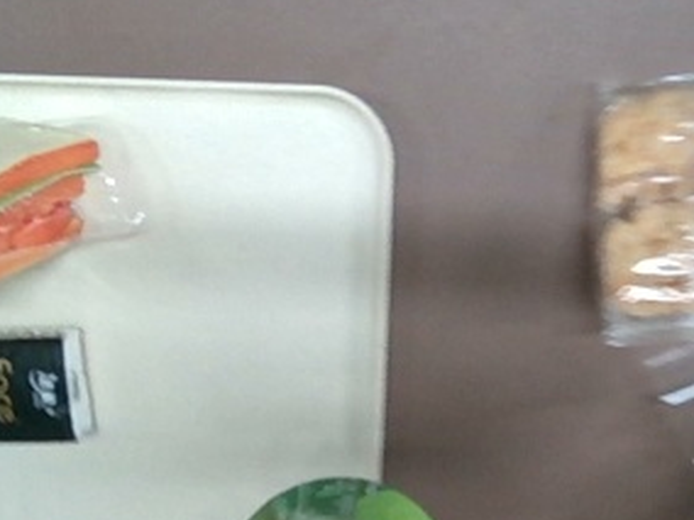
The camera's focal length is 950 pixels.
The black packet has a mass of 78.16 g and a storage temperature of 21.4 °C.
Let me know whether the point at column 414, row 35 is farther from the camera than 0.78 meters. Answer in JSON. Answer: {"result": false}
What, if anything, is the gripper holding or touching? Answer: No gripper can be seen in the photo, so nothing is shown being held or touched.
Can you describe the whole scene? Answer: A cream tray with a rounded corner sits on a brownish surface, with a clear-wrapped item with orange and red strips and a black packet on it. A clear-wrapped golden-brown food item lies to the right of the tray. Part of a round green object shows at the bottom edge.
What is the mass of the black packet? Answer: 78.16 g
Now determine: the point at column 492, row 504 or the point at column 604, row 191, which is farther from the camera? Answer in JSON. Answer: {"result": "point at column 492, row 504"}
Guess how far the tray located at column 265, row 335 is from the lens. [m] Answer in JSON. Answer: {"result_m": 0.47}
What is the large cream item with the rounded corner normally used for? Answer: It is a tray, normally used for carrying or holding food and other items.
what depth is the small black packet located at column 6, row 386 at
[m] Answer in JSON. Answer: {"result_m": 0.45}
